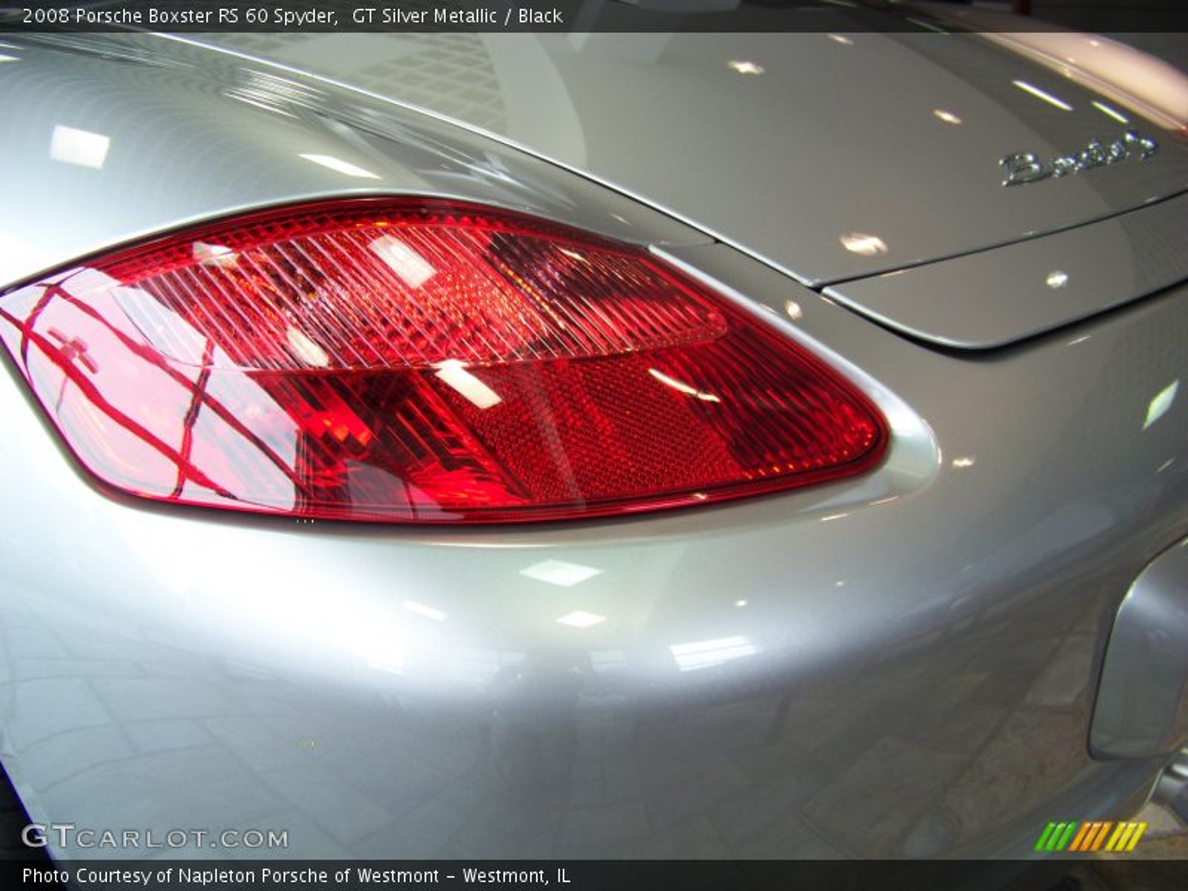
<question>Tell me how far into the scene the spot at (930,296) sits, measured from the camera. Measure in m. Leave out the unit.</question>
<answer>1.45</answer>
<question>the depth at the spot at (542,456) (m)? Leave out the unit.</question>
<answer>1.32</answer>
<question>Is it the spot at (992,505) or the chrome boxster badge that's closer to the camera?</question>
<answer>spot at (992,505)</answer>
